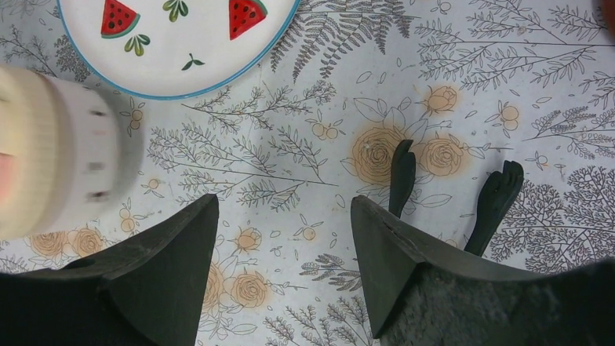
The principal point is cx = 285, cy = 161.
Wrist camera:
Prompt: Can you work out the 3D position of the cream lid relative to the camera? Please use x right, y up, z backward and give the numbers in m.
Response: [-0.164, 0.002, -0.198]

